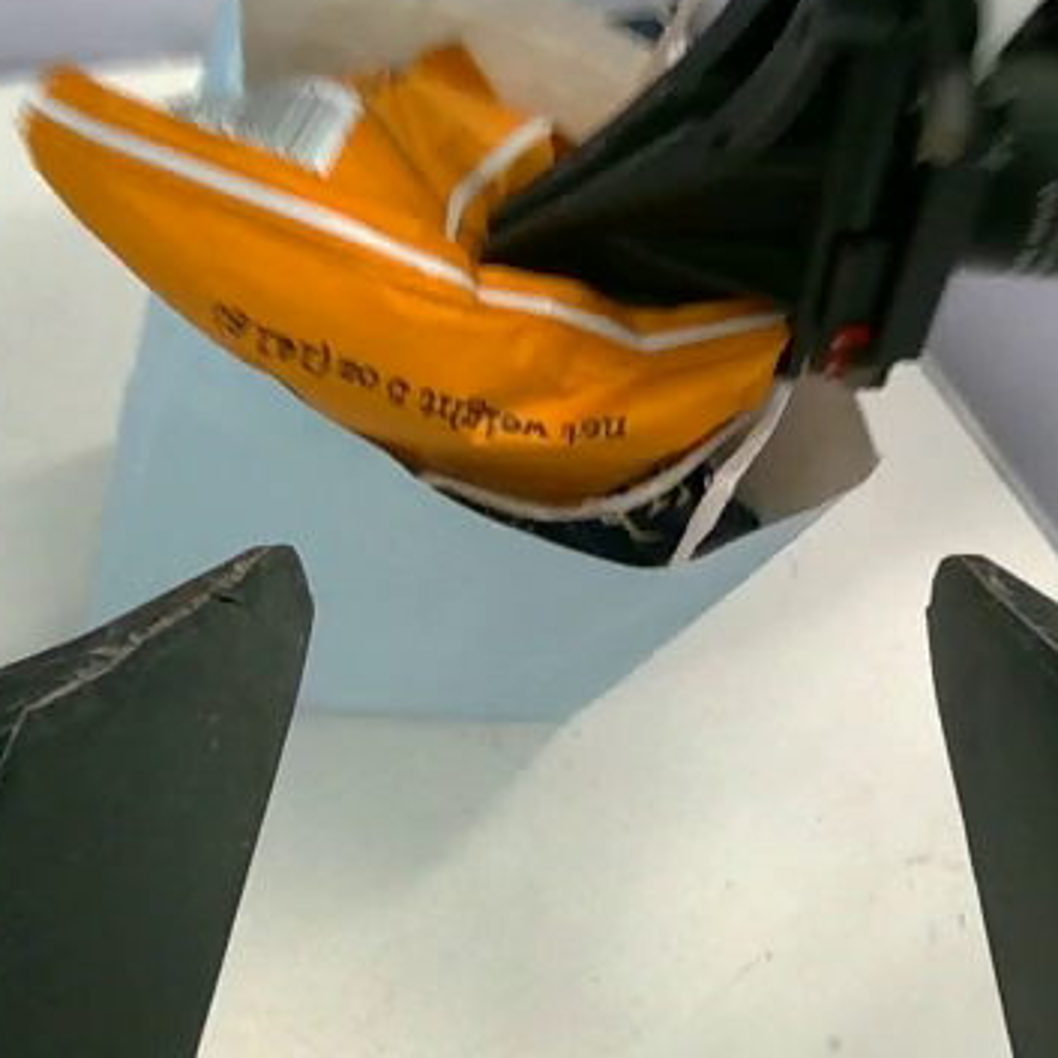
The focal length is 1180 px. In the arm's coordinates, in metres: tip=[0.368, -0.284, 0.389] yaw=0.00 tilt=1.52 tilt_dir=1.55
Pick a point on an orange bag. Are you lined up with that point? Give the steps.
Orange bag: at (307, 217)
Going straight down, the gripper lands at: (178, 1034)
Gap right in the picture ≈ -0.044 m, after correcting for the viewing angle (in raw pixels, the point is right of the landing spot)
Gap up in the picture ≈ 0.105 m
Picture right, in the arm's axes = (cos(yaw), sin(yaw)) = (cos(0.00), sin(0.00)) = (1.000, 0.000)
Picture up, in the arm's axes = (-sin(yaw), cos(yaw)) = (0.000, 1.000)
Move = gap right · picture right + gap up · picture up = -0.044 · (1.000, 0.000) + 0.105 · (0.000, 1.000) = (-0.044, 0.105) m
Target = tip + move = (0.368, -0.284) + (-0.044, 0.105) = (0.324, -0.179) m
Length of the move = √((-0.044)² + 0.105²) = 0.114 m
Lined up (within 0.02 m)? 0.114 ≥ 0.02, so no
